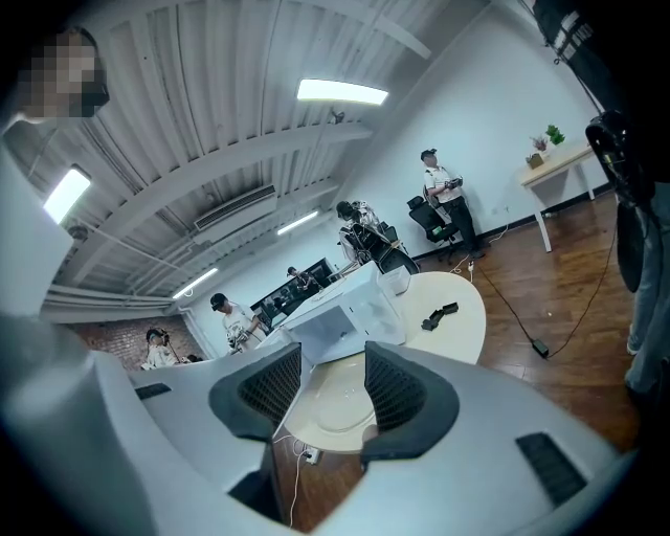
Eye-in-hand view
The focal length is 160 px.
The spot at pixel [245, 221] and the turntable plate at [342, 405] sit about 3.14 meters from each other.
Comparing the open microwave at [351, 309] with the spot at pixel [245, 221], the object at greater depth is the spot at pixel [245, 221].
The estimated depth of the turntable plate at [342, 405] from the camera is 0.37 meters.
Relative to the camera, the spot at pixel [271, 171] sits at a depth of 2.41 meters.
